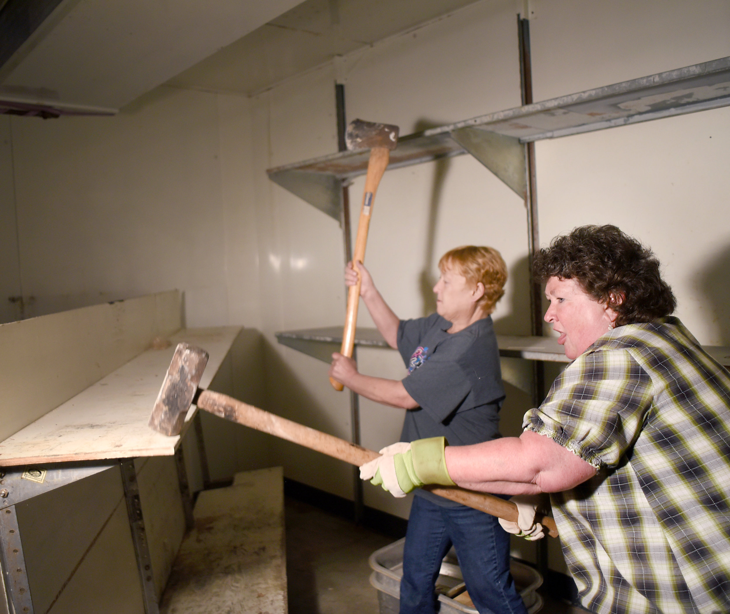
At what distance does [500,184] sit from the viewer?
7.88 ft

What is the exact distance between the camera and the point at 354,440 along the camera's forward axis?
3279 millimetres

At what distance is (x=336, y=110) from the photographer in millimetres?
3174

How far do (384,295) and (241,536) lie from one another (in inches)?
54.4

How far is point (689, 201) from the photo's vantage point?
1.87 meters

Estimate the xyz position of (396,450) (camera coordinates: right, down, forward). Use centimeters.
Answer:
(7, 32, 124)

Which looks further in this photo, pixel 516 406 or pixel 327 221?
pixel 327 221

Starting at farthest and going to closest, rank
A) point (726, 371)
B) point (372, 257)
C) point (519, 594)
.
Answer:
point (372, 257) → point (519, 594) → point (726, 371)

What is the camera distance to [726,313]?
1.83 meters

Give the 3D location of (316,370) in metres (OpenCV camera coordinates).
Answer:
(-0.31, 0.40, 3.47)

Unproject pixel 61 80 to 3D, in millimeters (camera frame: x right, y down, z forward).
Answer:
(-1199, -892, 2164)

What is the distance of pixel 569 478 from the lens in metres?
0.96

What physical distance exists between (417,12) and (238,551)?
8.33 feet

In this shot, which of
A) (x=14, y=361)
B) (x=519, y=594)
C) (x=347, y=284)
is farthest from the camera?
(x=347, y=284)

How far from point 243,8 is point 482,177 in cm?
122

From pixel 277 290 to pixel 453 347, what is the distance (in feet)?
7.13

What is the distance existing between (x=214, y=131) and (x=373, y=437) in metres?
2.21

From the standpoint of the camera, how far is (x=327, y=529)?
10.5 ft

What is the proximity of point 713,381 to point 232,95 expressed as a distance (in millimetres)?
3416

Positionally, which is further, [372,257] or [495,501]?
[372,257]

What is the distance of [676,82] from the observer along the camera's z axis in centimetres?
141

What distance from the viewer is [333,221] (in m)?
3.29

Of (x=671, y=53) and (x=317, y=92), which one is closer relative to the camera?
(x=671, y=53)
